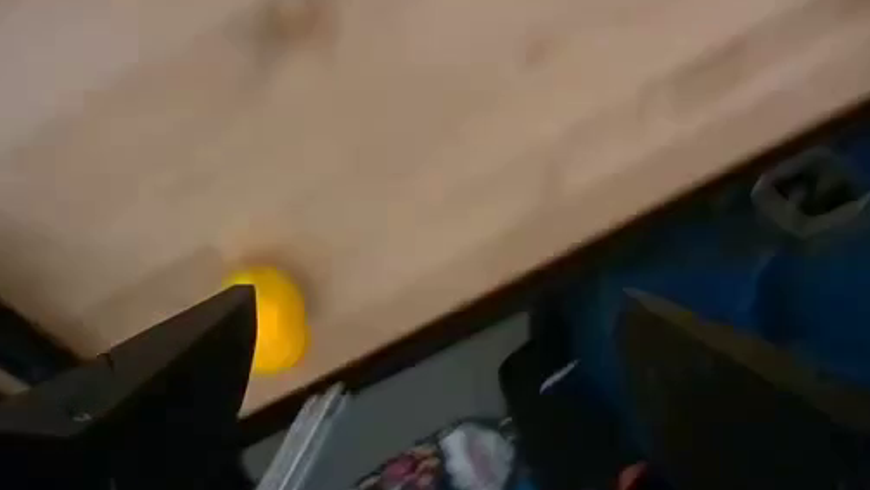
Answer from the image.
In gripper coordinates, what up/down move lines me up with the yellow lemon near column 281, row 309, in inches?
Down 3.7 in.
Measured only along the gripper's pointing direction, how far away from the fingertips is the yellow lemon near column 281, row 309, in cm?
Approx. 16.6 cm.
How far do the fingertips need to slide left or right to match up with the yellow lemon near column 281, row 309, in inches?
Left 2.2 in.
